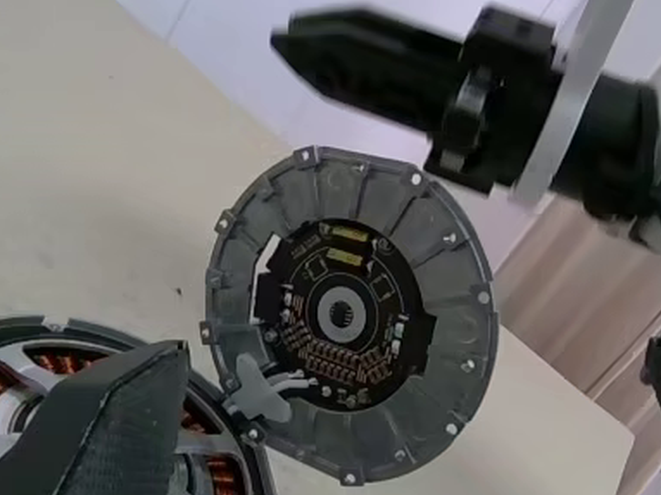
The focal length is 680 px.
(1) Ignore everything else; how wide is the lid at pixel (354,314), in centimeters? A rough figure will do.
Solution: 8
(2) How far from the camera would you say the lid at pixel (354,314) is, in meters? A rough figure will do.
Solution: 0.17
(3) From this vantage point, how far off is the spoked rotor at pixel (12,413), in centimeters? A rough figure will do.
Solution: 17
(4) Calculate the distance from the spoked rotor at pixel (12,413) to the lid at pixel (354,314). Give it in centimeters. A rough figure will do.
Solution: 9
